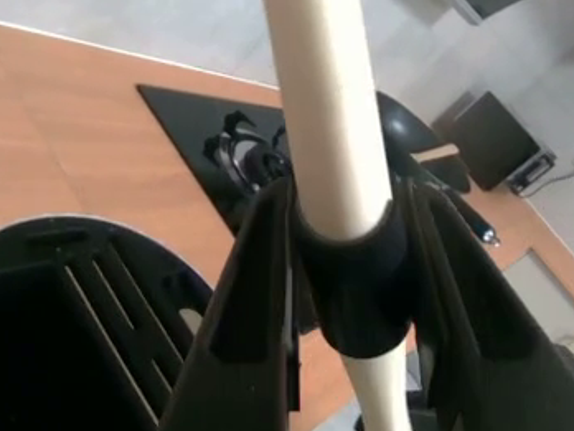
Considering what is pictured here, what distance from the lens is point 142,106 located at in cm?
72.8

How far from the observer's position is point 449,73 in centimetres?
144.1

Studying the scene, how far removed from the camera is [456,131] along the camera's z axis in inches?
67.14

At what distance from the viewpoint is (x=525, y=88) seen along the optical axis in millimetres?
1926

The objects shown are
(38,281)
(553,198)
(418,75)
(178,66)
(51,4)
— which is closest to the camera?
(38,281)

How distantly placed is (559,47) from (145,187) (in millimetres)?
1657

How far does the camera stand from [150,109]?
0.738 m

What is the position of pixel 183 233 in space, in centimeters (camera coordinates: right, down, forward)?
(-11.7, 2.1, 62.4)

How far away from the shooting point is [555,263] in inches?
66.03

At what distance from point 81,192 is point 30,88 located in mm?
139

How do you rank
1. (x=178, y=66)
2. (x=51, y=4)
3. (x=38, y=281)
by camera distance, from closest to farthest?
(x=38, y=281) → (x=51, y=4) → (x=178, y=66)

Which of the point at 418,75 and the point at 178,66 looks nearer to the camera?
the point at 178,66

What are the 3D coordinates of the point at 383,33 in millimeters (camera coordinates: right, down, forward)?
(201, -374, 1104)

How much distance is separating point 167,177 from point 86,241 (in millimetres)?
443

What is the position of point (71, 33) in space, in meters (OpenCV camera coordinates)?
(-0.282, -0.239, 0.721)

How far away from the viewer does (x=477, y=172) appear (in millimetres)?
1651

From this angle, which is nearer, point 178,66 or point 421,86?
point 178,66

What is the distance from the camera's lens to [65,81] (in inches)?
25.49

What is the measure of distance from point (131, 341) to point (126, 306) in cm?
1.6

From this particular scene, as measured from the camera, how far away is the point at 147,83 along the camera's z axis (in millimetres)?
769

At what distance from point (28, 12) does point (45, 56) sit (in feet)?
0.211

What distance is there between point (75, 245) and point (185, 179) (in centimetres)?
46.1
